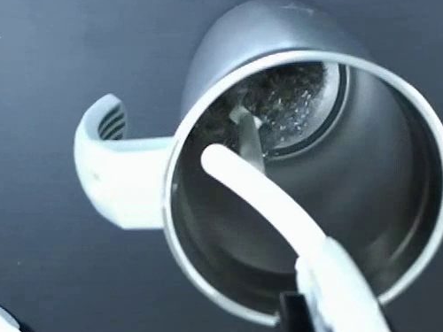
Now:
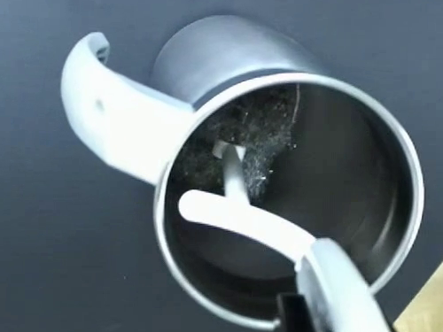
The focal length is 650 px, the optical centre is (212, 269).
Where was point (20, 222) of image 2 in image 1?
[114, 264]
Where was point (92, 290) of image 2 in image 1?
[200, 309]
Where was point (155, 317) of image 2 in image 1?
hidden
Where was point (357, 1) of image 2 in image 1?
out of view
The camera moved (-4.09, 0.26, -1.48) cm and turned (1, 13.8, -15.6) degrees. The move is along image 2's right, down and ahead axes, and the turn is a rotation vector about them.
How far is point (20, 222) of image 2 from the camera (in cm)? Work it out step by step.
Match in image 1: (114, 264)
Lens distortion: small
Without the rotation = (114, 264) rotated by (-1, -13.8, 15.6) degrees = (-50, 225)
Disparity in x = -50 - 20 = -70 px
Pixels from centre = -50 - 212 = -262 px
Depth = (focal length * move right - pixels from centre * move ahead) / disparity = (650 * (-4.09) - (-262) * (-1.48)) / (-70) = (-2658.5 - 387.76) / (-70) = -3046.26 / (-70) = 43.5 cm
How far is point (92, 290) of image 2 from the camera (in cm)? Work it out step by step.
Match in image 1: (200, 309)
Lens distortion: small
Without the rotation = (200, 309) rotated by (-1, -13.8, 15.6) degrees = (29, 295)
Disparity in x = 29 - 92 = -63 px
Pixels from centre = 29 - 212 = -183 px
Depth = (focal length * move right - pixels from centre * move ahead) / disparity = (650 * (-4.09) - (-183) * (-1.48)) / (-63) = (-2658.5 - 270.84) / (-63) = -2929.34 / (-63) = 46.5 cm
